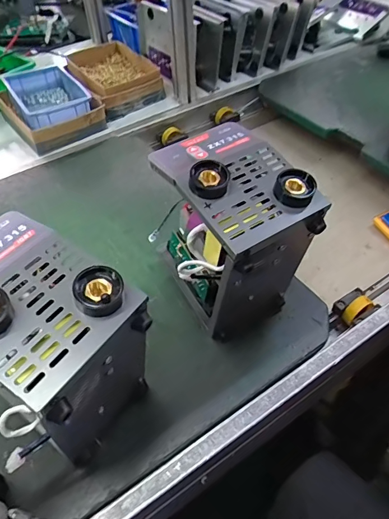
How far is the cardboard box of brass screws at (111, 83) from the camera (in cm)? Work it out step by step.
Edges: (66, 57), (165, 97)
True size ≈ 24.7 cm
Apparent size = √((165 − 66)² + (97 − 57)²) = 107 px
Focal length ≈ 410 px
Distance = focal length × true size / apparent size = 410 × 24.7 / 107 = 94.6 cm
